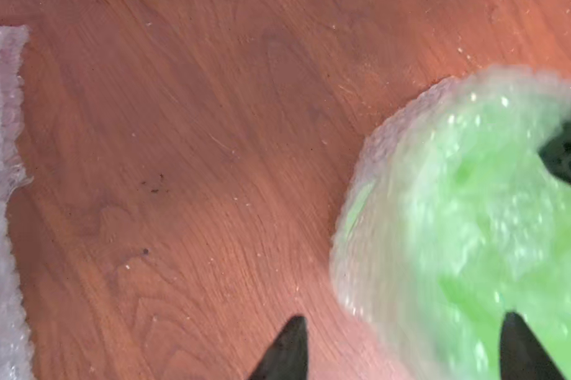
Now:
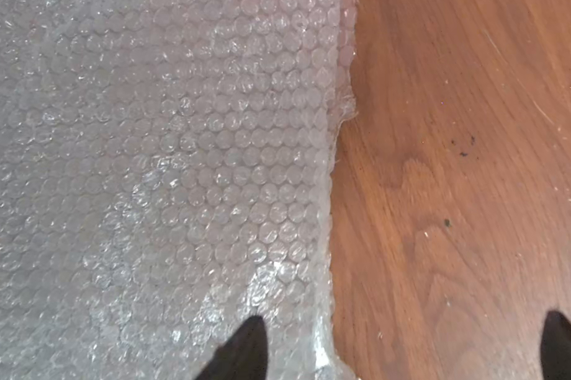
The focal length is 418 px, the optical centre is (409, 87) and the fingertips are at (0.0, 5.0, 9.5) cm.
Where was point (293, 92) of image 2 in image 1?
out of view
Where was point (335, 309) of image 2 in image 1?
[39, 360]
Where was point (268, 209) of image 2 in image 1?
out of view
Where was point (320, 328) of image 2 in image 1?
[14, 379]
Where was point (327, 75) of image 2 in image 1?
out of view
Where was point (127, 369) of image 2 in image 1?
out of view
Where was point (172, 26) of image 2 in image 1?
out of view
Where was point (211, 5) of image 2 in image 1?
out of view
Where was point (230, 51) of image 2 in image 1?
out of view
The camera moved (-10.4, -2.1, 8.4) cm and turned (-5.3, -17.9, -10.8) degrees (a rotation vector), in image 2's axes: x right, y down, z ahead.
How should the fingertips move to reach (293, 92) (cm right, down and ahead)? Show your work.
Same point in image 1: out of view, so can't triangulate
Depth ≈ 21.2 cm
Right of the camera = (x - centre x) × depth / focal length = (293 - 409) × 21.2 / 418 = -5.9 cm
Down from the camera = (y - centre y) × depth / focal length = (92 - 87) × 21.2 / 418 = 0.3 cm
Offset = (right, down, depth) - fingertips = (-5.9, 0.3, 21.2) - (0.0, 5.0, 9.5) = (-5.9, -4.7, 11.7) cm
Between the fingers? no
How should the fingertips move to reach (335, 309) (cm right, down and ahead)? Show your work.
Same point in image 1: (39, 360)
Lens distortion: small
With the camera's turn undone = (39, 360) rotated by (5.3, 17.9, 10.8) degrees = (206, 217)
Disparity in x = 206 - 335 = -129 px
Pixels from centre = 206 - 409 = -203 px
Depth = (focal length × move right - pixels from centre × move ahead) / disparity = (418 × (-10.4) - (-203) × 8.4) / (-129) = (-4347.2 - (-1705.2)) / (-129) = -2642 / (-129) = 20.5 cm
Right of the camera ≈ -3.6 cm
Down from the camera ≈ 10.2 cm
Offset = (right, down, depth) - fingertips = (-3.6, 10.2, 20.5) - (0.0, 5.0, 9.5) = (-3.6, 5.2, 11.0) cm
Between the fingers? no
